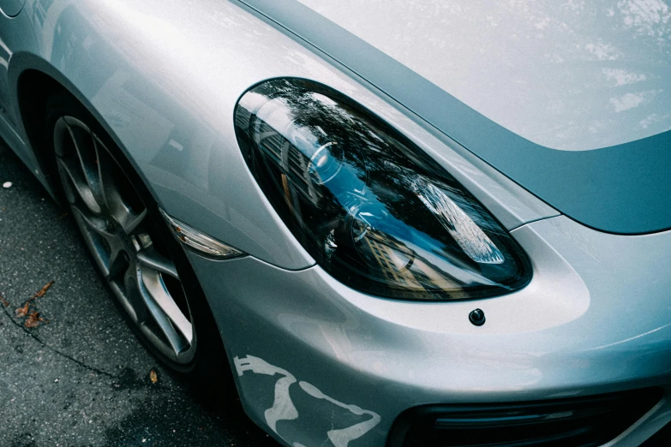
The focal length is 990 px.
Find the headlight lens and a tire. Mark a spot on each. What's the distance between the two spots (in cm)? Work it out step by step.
Headlight lens: pixel (372, 199), depth ≈ 148.7 cm
Tire: pixel (140, 240), depth ≈ 183.7 cm
Offset in the image plane ≈ 42.2 cm
Depth offset = 183.7 - 148.7 = 35.0 cm
Distance = √(offset in the image plane² + depth offset²) = √(42.2² + 35.0²) = 54.8 cm
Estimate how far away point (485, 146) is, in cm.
152.1
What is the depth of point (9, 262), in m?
2.16
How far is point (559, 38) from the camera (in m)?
1.64
